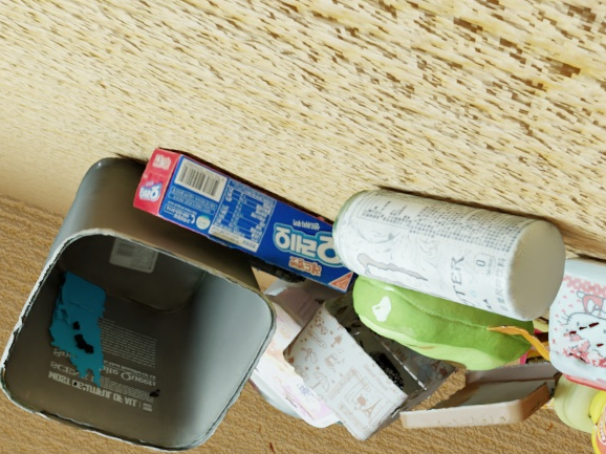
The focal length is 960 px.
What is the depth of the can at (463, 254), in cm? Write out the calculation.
Opposite edges: (333, 223), (563, 275)
Physical size ~ 14.4 cm
Apparent size = sqrt((563 - 333)**2 + (275 - 223)**2) = 236 px
Depth = focal length * physical size / apparent size = 960 * 14.4 / 236 = 58.6 cm
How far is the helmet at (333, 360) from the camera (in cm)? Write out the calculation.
Opposite edges: (266, 289), (433, 379)
Physical size ~ 24.5 cm
Apparent size = sqrt((433 - 266)**2 + (379 - 289)**2) = 190 px
Depth = focal length * physical size / apparent size = 960 * 24.5 / 190 = 123.8 cm
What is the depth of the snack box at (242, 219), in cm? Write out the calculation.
Opposite edges: (138, 182), (351, 272)
Physical size ~ 20.6 cm
Apparent size = sqrt((351 - 138)**2 + (272 - 182)**2) = 231 px
Depth = focal length * physical size / apparent size = 960 * 20.6 / 231 = 85.6 cm
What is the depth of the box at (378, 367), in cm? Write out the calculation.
Opposite edges: (313, 314), (421, 403)
Physical size ~ 14.4 cm
Apparent size = sqrt((421 - 313)**2 + (403 - 314)**2) = 140 px
Depth = focal length * physical size / apparent size = 960 * 14.4 / 140 = 98.7 cm
